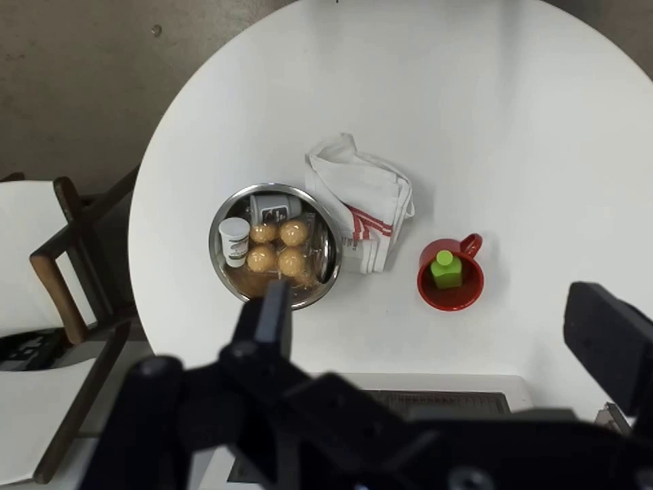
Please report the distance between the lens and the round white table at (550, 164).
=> 72.1 centimetres
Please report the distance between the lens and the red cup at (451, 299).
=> 73.4 centimetres
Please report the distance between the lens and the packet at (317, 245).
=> 74.3 centimetres
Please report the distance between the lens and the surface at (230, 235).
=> 71.6 centimetres
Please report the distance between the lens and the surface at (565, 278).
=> 77.8 centimetres
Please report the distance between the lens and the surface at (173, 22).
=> 143.2 centimetres
